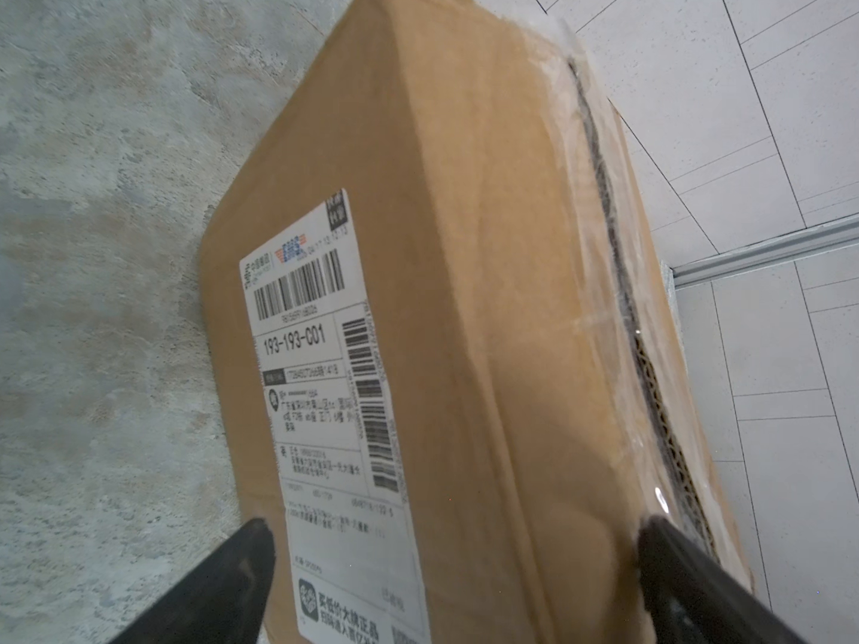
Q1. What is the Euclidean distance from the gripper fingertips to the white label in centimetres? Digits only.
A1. 3.5

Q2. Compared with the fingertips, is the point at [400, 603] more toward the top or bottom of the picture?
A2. bottom

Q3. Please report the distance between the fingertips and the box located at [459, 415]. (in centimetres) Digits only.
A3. 3.5

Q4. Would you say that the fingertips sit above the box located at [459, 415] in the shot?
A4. no

